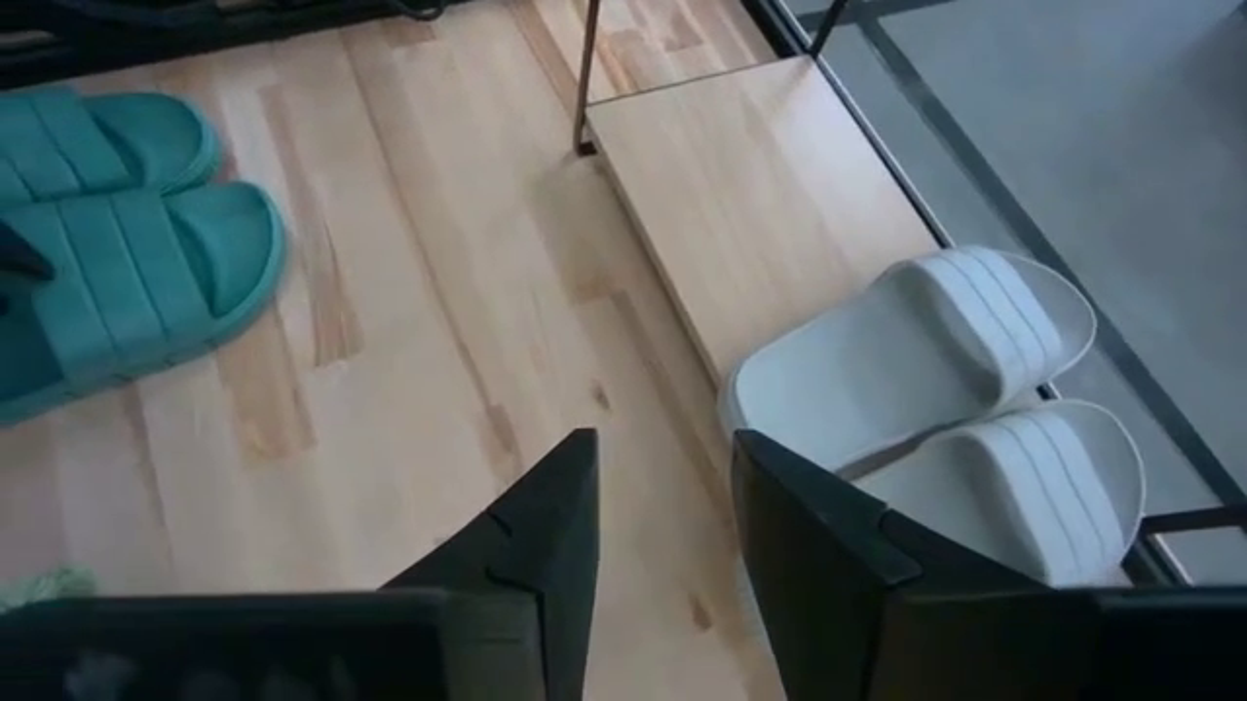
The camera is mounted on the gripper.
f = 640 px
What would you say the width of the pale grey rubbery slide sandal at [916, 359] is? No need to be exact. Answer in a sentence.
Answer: Side to side, the width of the pale grey rubbery slide sandal at [916, 359] is about 9 cm.
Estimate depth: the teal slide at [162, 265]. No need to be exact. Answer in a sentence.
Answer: The teal slide at [162, 265] has a depth from the camera of 36 cm.
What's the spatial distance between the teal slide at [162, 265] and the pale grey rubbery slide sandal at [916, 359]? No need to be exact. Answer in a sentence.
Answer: The teal slide at [162, 265] and the pale grey rubbery slide sandal at [916, 359] sit about 44 cm from each other.
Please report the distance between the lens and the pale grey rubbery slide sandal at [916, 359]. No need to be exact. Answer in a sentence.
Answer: The pale grey rubbery slide sandal at [916, 359] sits 38 cm from the camera.
